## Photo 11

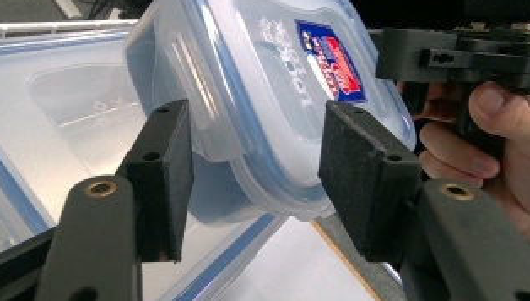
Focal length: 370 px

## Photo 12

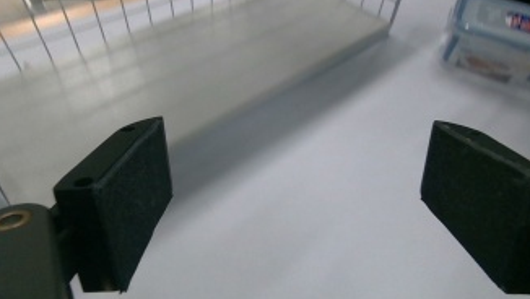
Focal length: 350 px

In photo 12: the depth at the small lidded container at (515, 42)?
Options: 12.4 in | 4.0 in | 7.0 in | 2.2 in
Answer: 12.4 in
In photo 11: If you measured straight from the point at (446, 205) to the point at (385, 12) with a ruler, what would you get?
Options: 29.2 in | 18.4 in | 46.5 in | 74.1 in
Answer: 46.5 in
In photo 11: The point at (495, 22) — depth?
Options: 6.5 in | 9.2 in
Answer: 9.2 in
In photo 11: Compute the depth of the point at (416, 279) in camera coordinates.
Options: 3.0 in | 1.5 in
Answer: 3.0 in
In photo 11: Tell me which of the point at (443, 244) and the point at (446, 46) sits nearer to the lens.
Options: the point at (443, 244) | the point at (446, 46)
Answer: the point at (443, 244)
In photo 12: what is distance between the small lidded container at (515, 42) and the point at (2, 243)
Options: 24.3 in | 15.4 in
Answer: 15.4 in
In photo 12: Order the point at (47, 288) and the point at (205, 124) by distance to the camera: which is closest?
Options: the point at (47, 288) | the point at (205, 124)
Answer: the point at (47, 288)
